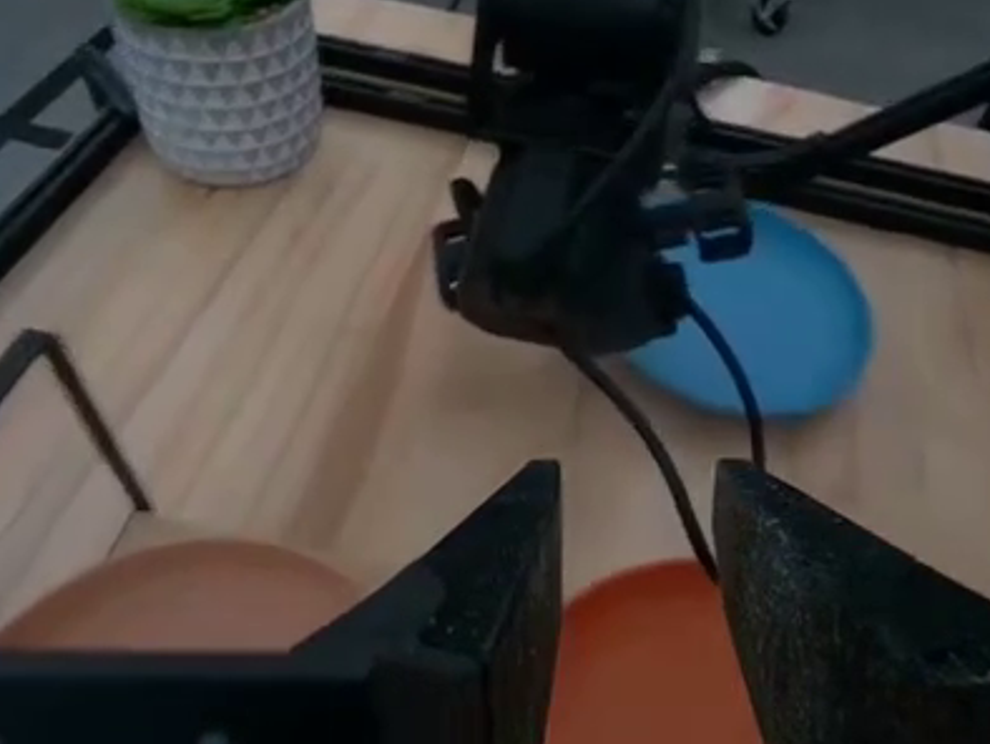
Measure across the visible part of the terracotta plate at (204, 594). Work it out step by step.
Physical span: about 12.2 cm
Edges: (46, 595), (355, 595)
Apparent span = 355 - 46 = 309 px
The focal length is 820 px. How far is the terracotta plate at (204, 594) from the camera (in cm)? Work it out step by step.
Distance = focal length * physical span / apparent span = 820 * 12.2 / 309 = 32.4 cm
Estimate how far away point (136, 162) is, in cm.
62.1
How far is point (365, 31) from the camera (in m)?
0.768
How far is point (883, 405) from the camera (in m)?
0.566
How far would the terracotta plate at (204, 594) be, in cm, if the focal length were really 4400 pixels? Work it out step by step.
Distance = focal length * physical span / apparent span = 4400 * 12.2 / 309 = 173.7 cm
